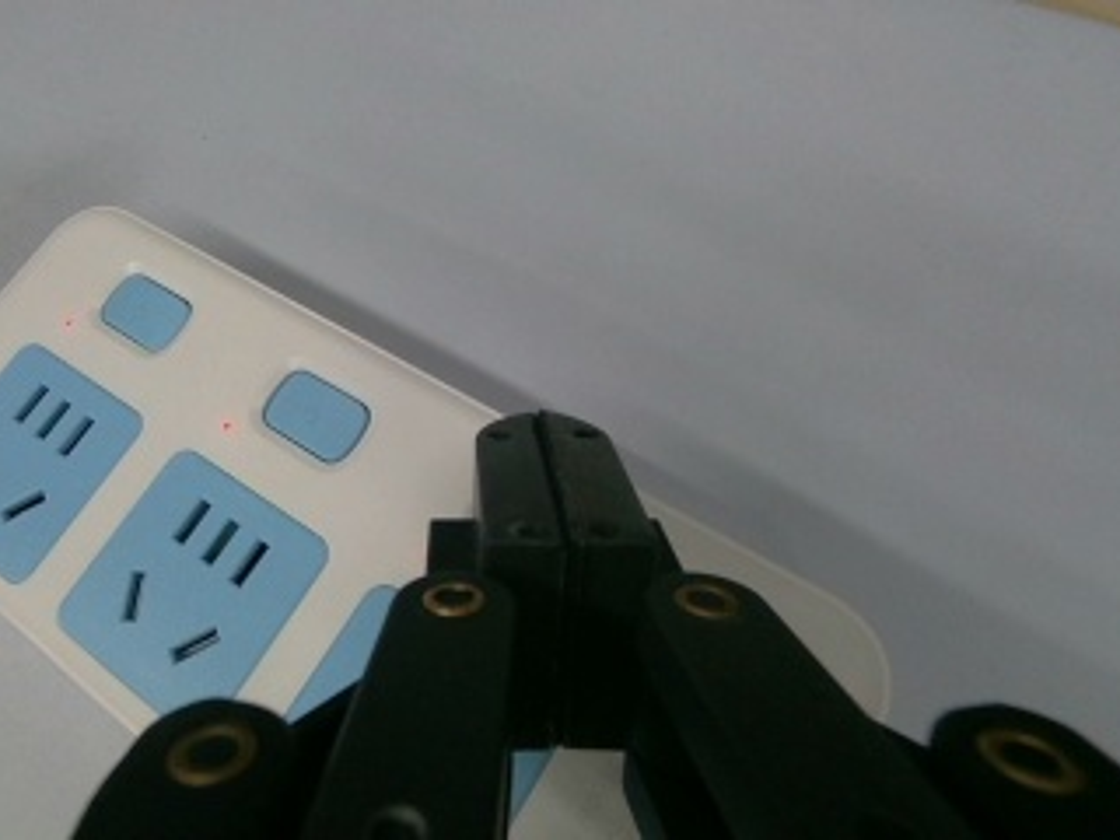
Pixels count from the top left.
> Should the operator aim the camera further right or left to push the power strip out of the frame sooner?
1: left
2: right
2
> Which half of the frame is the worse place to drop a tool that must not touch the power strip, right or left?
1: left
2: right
1
